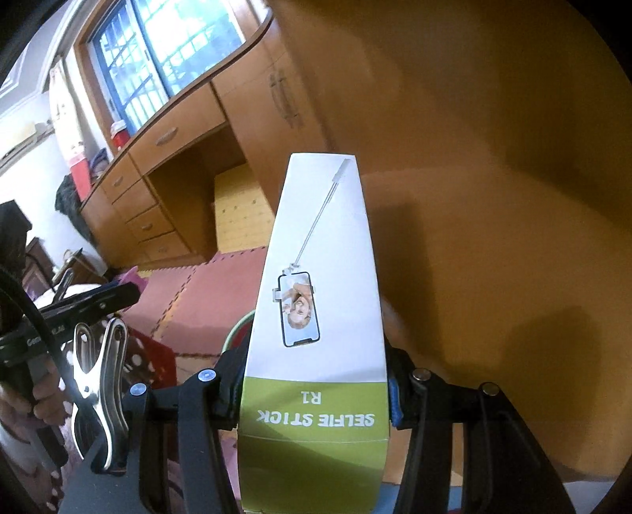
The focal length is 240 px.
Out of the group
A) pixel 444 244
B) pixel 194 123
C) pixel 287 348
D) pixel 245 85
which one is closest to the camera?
pixel 287 348

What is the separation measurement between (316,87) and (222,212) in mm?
1131

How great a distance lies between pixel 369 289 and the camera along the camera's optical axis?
0.102 metres

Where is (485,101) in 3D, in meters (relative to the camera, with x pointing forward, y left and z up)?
(0.194, -0.213, 0.207)

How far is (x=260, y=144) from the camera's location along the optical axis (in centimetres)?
66.6

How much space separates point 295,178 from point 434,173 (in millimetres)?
214

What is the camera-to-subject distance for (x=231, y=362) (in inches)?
3.43

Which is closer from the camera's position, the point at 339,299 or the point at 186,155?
the point at 339,299

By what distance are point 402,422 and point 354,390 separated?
21mm

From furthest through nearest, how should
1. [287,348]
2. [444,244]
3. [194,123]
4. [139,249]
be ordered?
[139,249], [194,123], [444,244], [287,348]

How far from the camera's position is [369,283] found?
0.342 ft

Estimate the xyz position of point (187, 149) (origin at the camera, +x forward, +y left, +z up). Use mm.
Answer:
(1113, 722, 653)

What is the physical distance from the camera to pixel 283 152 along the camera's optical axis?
2.097ft

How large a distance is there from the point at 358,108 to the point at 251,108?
471 mm

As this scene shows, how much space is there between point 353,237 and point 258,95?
629 millimetres

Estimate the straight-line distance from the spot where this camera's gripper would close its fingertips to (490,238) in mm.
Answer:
166

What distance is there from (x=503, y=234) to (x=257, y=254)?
1069 millimetres

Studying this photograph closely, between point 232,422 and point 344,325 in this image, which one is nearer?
point 232,422

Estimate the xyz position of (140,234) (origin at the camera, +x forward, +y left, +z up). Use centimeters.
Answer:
(124.7, 111.6, 20.1)

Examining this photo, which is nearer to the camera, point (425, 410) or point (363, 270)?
point (425, 410)

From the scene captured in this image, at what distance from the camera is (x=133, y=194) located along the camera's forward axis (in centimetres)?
99.7

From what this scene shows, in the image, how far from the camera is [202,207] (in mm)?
1245

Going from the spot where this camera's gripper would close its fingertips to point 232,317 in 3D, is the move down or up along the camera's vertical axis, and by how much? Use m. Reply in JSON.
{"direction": "down", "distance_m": 0.158}

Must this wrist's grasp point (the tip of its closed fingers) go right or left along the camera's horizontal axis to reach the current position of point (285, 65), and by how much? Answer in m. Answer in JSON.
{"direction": "left", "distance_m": 0.066}

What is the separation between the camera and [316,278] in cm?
10.6

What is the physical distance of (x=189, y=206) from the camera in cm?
116.3

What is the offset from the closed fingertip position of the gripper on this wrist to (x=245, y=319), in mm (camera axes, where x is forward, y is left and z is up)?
(352, 147, -73)
